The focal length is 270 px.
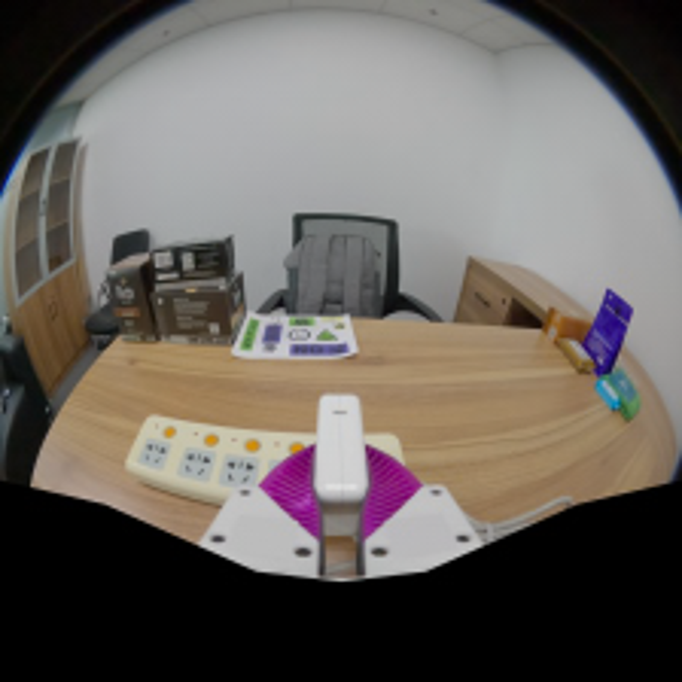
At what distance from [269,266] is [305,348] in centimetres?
125.6

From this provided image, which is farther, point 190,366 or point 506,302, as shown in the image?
point 506,302

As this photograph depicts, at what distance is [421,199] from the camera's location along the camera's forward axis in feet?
4.520

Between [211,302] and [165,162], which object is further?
[165,162]

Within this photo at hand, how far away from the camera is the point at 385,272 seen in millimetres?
997

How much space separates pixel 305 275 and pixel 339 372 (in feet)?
1.814

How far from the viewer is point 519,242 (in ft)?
4.281

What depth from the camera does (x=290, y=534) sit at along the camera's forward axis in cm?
6.7

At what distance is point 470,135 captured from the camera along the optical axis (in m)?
1.134

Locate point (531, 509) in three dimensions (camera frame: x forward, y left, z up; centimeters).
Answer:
(18.0, -20.4, -18.3)

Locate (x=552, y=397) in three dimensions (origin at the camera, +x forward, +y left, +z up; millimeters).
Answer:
(335, -358, -97)

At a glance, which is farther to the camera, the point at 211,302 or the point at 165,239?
the point at 165,239

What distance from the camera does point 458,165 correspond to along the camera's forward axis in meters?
1.258

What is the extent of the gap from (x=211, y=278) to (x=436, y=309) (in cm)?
165.0

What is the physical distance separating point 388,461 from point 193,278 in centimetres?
36.4

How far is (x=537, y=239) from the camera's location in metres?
1.134

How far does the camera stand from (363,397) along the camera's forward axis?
1.090 ft

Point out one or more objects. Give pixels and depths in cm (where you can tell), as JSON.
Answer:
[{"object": "wooden desk", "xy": [458, 397], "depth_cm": 33.8}, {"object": "white charger", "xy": [342, 452]}, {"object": "black office chair", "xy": [391, 254], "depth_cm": 98.3}, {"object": "white power strip", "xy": [214, 461], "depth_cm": 19.7}]
